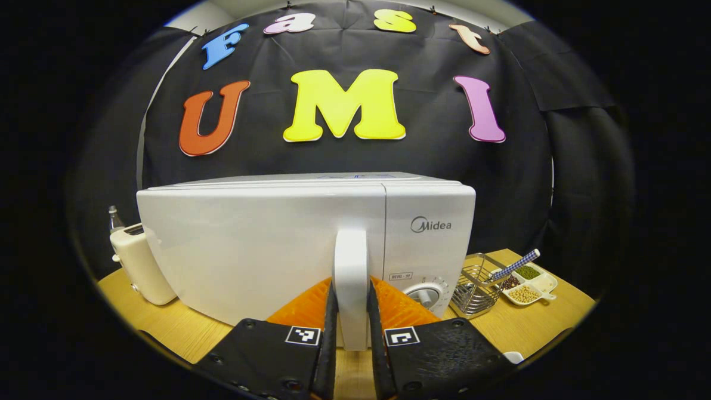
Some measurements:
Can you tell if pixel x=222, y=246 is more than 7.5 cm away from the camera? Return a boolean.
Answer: true
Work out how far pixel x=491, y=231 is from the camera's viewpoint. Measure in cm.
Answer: 50.1 cm
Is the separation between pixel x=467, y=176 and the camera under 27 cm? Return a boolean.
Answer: false
